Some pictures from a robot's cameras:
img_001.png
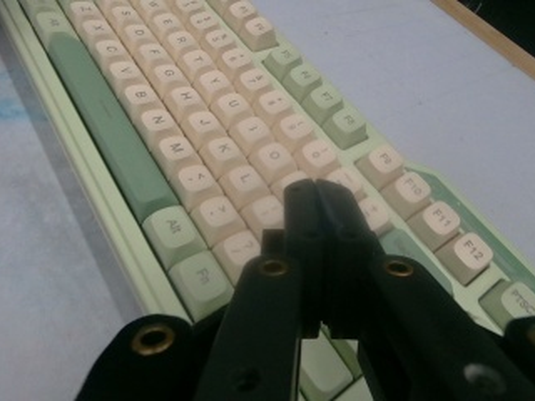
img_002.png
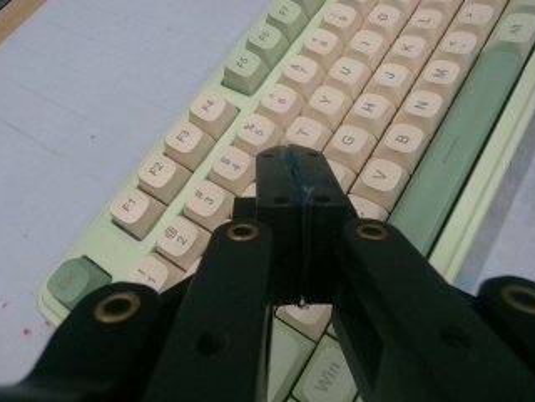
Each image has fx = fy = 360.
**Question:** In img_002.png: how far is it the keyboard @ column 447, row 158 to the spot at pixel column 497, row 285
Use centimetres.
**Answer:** That's roughly 8.5cm.

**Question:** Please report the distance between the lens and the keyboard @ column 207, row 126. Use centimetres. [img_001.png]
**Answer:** The keyboard @ column 207, row 126 sits about 17.4cm away.

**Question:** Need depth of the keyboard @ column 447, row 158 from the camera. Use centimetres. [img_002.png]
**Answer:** Looks like 13.9cm.

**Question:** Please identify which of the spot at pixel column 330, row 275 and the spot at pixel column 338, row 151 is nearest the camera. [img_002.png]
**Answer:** Going with the spot at pixel column 330, row 275.

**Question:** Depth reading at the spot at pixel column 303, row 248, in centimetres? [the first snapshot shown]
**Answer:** 7.8cm, roughly.

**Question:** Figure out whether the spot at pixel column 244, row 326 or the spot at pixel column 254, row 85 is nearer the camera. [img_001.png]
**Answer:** That would be the spot at pixel column 244, row 326.

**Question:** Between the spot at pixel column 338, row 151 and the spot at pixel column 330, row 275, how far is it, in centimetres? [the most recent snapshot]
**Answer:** It's about 7.1cm.

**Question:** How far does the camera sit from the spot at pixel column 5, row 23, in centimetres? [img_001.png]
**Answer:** It's about 20.7cm away.

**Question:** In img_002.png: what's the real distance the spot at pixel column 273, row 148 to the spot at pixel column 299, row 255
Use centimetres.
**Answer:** I get 4.8cm.

